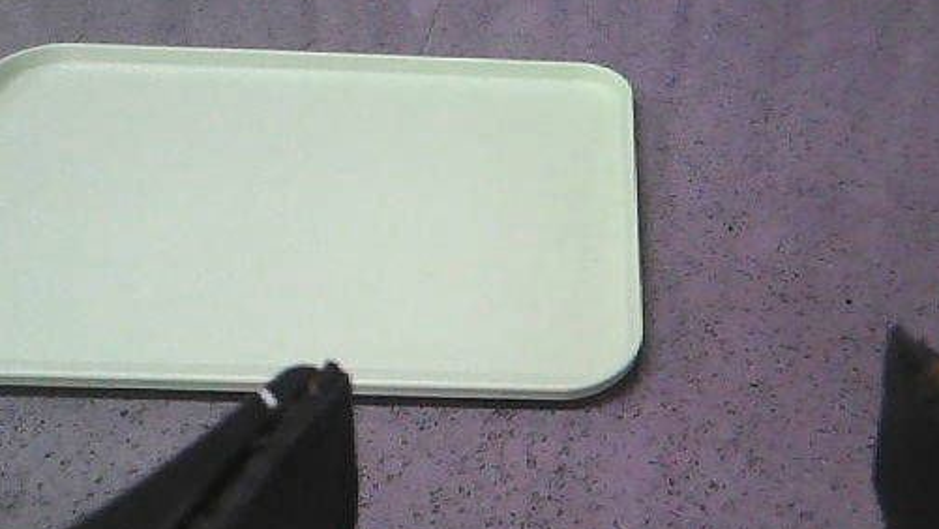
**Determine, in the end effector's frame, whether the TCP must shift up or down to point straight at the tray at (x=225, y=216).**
down

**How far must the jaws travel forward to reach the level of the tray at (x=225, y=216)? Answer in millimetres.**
318

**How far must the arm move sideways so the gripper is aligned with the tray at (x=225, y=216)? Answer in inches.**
7.3 to the left

